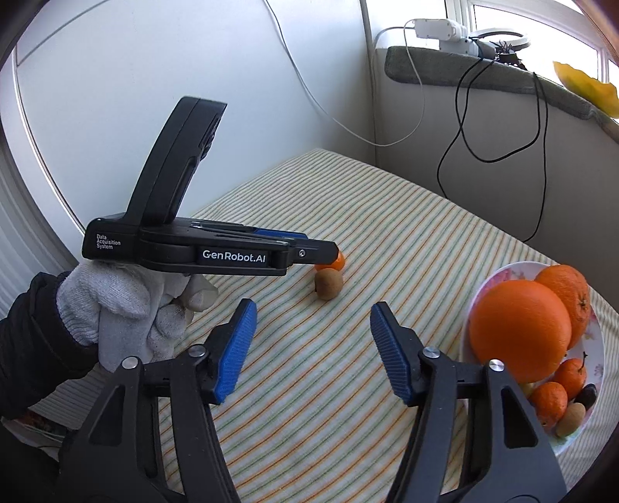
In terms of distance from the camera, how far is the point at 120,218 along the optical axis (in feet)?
0.33

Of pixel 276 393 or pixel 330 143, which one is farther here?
pixel 330 143

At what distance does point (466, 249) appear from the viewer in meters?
0.21

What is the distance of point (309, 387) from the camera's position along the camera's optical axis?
0.501 ft

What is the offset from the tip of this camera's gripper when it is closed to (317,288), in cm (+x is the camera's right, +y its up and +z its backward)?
(0.6, -0.1, -7.4)

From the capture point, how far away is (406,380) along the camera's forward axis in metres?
0.07

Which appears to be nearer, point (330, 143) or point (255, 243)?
point (255, 243)

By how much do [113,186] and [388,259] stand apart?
0.36 meters

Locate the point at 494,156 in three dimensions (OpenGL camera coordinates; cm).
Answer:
(33.8, 16.1, -31.6)

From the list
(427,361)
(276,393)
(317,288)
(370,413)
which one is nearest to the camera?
(427,361)

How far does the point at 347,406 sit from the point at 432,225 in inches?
8.04

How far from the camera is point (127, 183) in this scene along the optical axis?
0.831 ft

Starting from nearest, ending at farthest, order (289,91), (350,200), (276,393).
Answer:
(276,393), (350,200), (289,91)

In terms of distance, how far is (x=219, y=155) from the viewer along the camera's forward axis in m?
0.33

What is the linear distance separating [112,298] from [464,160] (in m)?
0.54

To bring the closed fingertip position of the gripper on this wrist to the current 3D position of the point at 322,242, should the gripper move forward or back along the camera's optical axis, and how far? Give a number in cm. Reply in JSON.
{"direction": "forward", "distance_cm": 5.4}

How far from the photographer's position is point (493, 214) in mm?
377

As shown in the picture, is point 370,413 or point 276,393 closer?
point 370,413

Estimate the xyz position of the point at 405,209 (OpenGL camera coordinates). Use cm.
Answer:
(11.6, 4.3, -27.0)

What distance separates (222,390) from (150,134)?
329 millimetres

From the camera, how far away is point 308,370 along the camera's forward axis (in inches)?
6.39

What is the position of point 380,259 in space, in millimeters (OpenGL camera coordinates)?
(68, -15, -226)

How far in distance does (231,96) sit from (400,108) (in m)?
0.35

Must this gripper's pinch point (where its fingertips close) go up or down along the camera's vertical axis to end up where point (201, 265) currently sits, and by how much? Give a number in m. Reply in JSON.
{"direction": "up", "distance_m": 0.026}

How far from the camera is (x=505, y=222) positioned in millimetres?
360

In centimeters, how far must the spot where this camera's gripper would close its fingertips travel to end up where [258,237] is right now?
5.1
